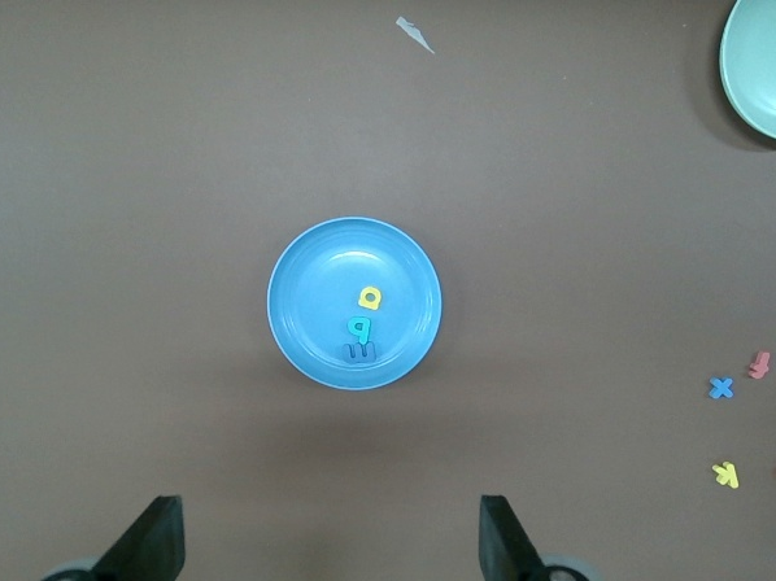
The TCP must translate sideways to align with the blue plate at 315,279, by 4.7cm left.
The blue plate at 315,279 lies ahead of the gripper tips, along the gripper axis, by 42.4cm.
